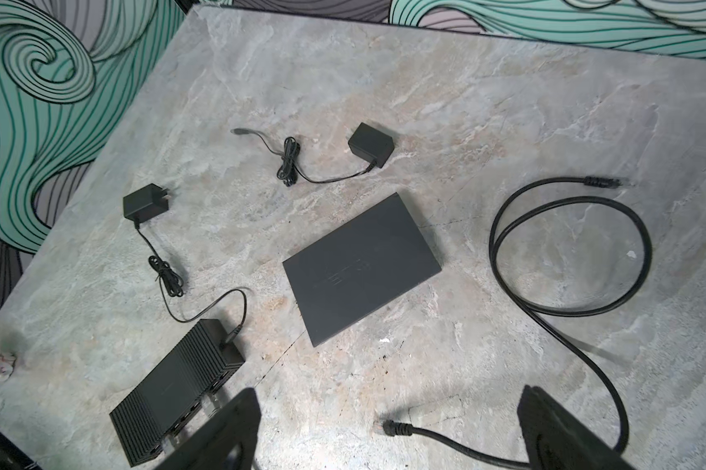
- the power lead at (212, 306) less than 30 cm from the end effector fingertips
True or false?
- False
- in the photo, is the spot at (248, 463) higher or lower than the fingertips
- Lower
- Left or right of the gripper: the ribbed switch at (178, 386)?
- Left
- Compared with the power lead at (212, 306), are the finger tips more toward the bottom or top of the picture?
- Bottom
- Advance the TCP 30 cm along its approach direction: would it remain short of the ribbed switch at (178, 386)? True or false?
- False
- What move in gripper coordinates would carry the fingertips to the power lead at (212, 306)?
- 22.6 cm left / 14.5 cm down / 23.0 cm forward
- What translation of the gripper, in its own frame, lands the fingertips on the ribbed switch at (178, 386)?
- 23.3 cm left / 18.8 cm down / 15.2 cm forward
